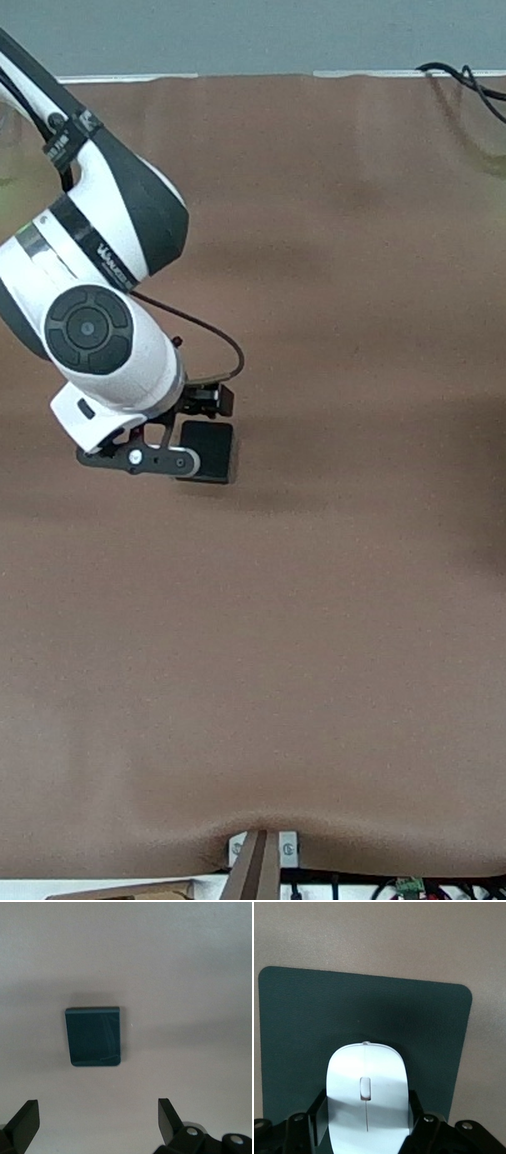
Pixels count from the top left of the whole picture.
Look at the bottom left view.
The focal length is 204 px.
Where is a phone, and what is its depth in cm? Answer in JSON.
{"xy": [94, 1036], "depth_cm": 27.0}
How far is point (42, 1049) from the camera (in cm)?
29.7
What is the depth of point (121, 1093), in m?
0.319
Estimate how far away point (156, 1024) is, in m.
0.278
